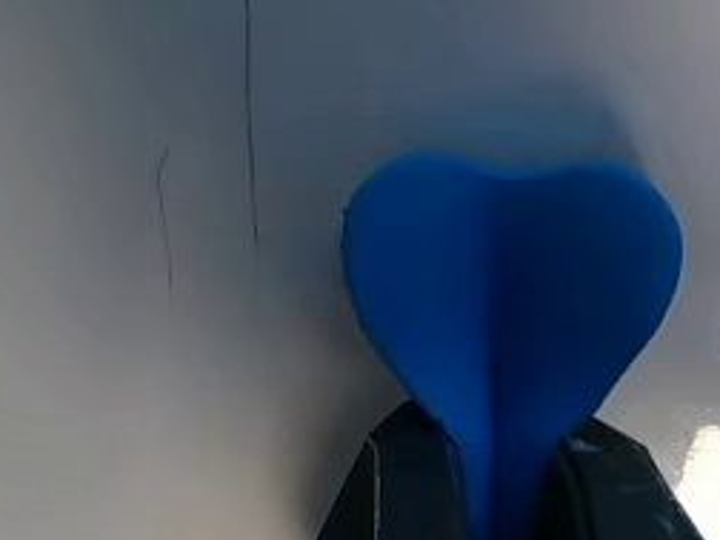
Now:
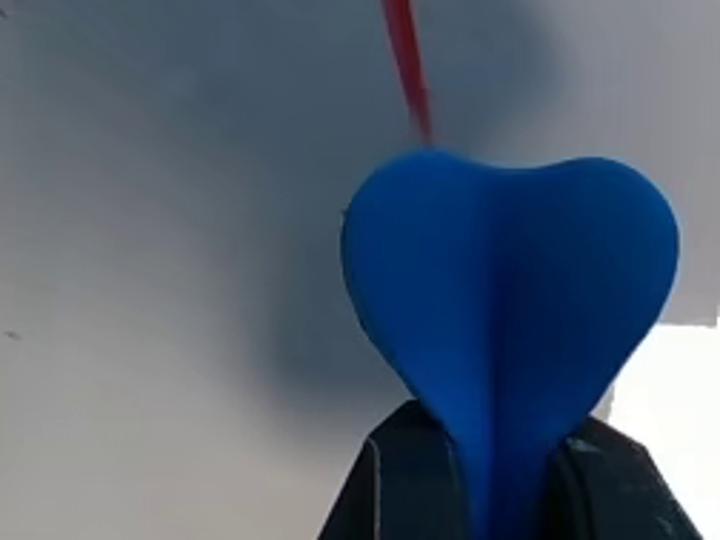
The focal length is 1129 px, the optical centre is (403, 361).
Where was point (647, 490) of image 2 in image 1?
on the gripper
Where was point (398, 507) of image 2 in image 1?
on the gripper
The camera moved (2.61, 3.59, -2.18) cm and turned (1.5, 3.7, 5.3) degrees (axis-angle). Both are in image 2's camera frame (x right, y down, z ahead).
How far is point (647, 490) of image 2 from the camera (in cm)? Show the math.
In image 1: it moves with the camera, so can't triangulate
Depth: about 10.2 cm
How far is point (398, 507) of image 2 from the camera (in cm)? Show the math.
In image 1: it moves with the camera, so can't triangulate
Depth: about 9.8 cm
